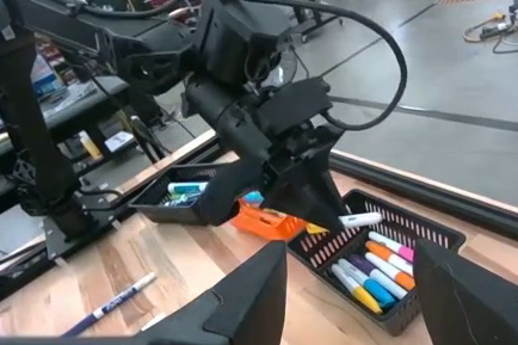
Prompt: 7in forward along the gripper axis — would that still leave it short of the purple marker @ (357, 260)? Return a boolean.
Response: True

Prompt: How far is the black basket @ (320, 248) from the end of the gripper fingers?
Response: 13.1in, roughly.

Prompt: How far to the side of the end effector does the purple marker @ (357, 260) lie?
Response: 1.5in right.

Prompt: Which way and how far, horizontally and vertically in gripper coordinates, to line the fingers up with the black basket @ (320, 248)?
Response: Move the gripper 0.1in left and 6.5in down.

